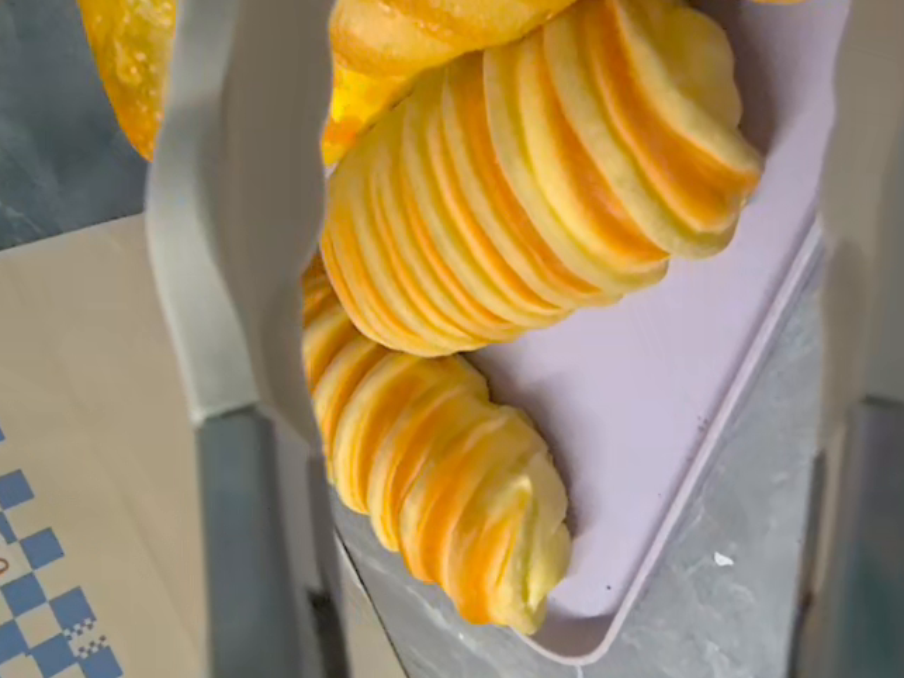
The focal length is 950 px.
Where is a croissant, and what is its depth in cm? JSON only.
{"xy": [439, 459], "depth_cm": 28.2}
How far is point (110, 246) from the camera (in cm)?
40.6
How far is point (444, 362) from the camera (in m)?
0.301
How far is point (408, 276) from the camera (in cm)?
24.9
